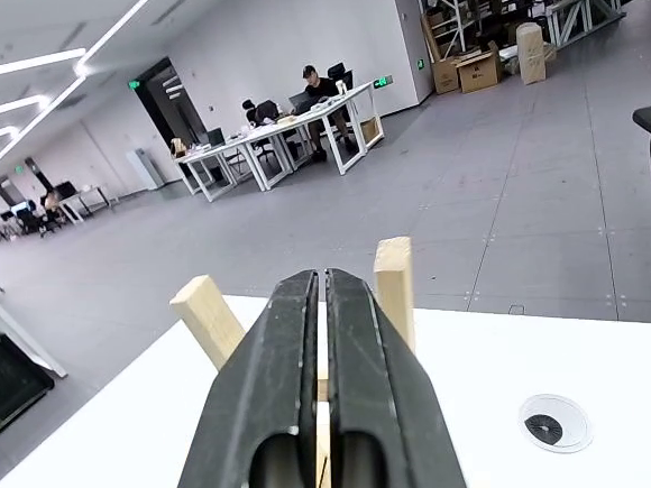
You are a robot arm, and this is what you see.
the spot at (520, 422) depth (from camera) (millimeters): 278
the spot at (550, 450) depth (from camera) (millimeters): 254
the spot at (507, 322) depth (from camera) (millimeters): 371
the spot at (606, 454) depth (from camera) (millimeters): 239
the spot at (555, 408) depth (from camera) (millimeters): 277
the spot at (550, 475) depth (from camera) (millimeters): 240
camera depth of the spot at (558, 414) (millimeters): 272
straight-line distance the spot at (550, 475) to the spot at (606, 454) (millimeters): 43
